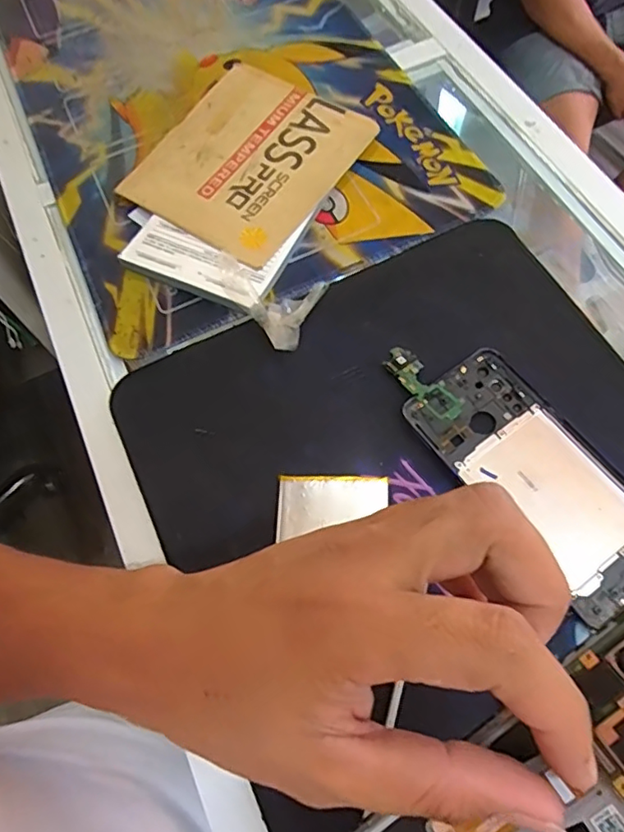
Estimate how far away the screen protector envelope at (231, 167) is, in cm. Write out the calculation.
Edge pixels: (116, 193), (378, 126)
Actual size ≈ 20.4 cm
Apparent size = √((378 - 116)² + (193 - 126)²) = 270 px
Focal length ≈ 560 px
Distance = focal length × actual size / apparent size = 560 × 20.4 / 270 = 42.3 cm
